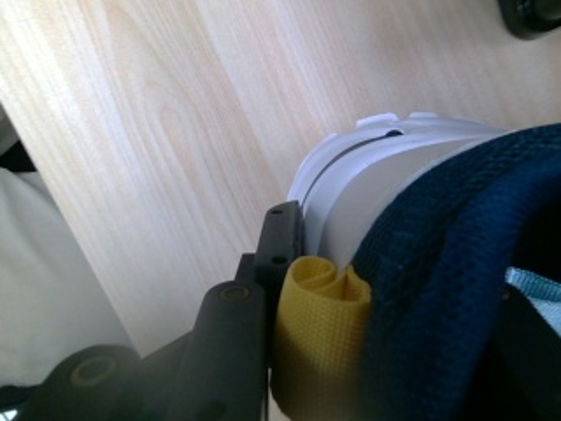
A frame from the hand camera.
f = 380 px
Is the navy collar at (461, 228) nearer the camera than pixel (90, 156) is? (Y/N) Y
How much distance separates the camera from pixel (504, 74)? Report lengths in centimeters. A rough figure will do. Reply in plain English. In this image, the depth of pixel (504, 74) is roughly 17 cm.
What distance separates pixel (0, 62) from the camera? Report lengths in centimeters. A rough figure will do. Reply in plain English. Pixel (0, 62) appears at a camera distance of 19 cm.
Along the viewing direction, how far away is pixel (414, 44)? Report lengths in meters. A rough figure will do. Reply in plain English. The distance from the camera to pixel (414, 44) is 0.17 m.
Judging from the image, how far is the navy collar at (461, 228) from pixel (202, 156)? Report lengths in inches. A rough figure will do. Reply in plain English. The real-world distance between the navy collar at (461, 228) and pixel (202, 156) is approximately 6 in.
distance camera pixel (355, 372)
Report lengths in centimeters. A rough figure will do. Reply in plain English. Measured from the camera, pixel (355, 372) is 7 cm away.
